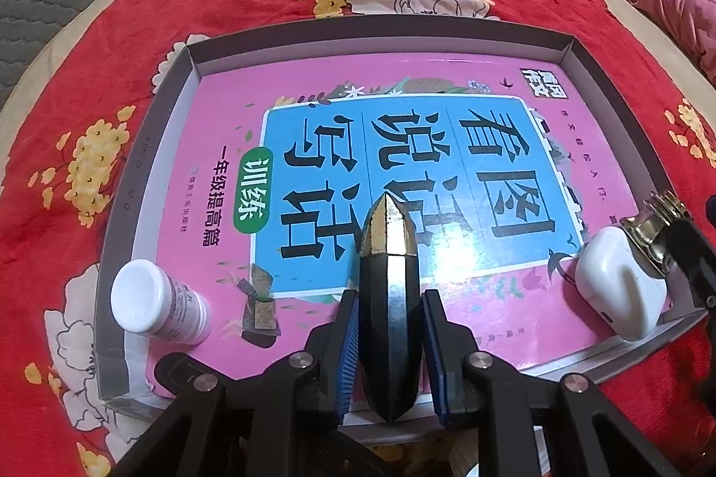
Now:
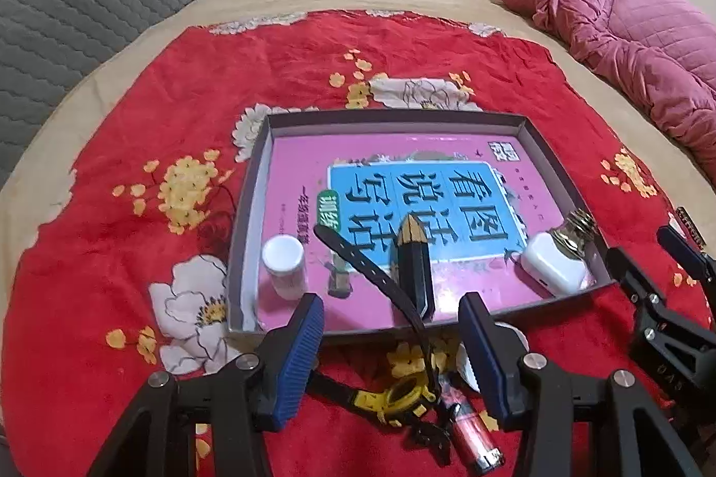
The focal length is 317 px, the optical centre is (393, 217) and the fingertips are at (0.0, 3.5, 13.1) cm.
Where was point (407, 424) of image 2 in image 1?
out of view
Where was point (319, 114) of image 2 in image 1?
[258, 32]
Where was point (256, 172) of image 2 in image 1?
[157, 132]
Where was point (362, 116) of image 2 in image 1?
[326, 30]
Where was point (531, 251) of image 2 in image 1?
[593, 260]
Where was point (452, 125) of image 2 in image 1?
[465, 42]
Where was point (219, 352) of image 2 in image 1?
[109, 416]
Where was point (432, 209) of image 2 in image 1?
[429, 178]
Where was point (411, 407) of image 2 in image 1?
out of view
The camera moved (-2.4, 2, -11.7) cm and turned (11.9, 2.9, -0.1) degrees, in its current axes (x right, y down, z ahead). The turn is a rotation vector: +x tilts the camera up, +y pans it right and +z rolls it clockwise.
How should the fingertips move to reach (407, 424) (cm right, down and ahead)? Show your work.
Same point in image 1: out of view, so can't triangulate
Depth by eye ≈ 15.7 cm
Right of the camera ≈ 0.8 cm
Down from the camera ≈ 12.1 cm
Offset = (right, down, depth) - fingertips = (0.8, 12.1, 15.7) - (0.0, 3.5, 13.1) = (0.8, 8.6, 2.6) cm
Would the fingertips close on that exact spot? no
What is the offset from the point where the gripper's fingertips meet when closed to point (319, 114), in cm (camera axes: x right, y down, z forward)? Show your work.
Same point in image 1: (258, 32)
Lens distortion: too large to triangulate
Depth by eye ≈ 30.8 cm
Right of the camera ≈ -7.6 cm
Down from the camera ≈ -10.7 cm
Offset = (right, down, depth) - fingertips = (-7.6, -10.7, 30.8) - (0.0, 3.5, 13.1) = (-7.6, -14.2, 17.7) cm
Would the fingertips close on that exact spot? no
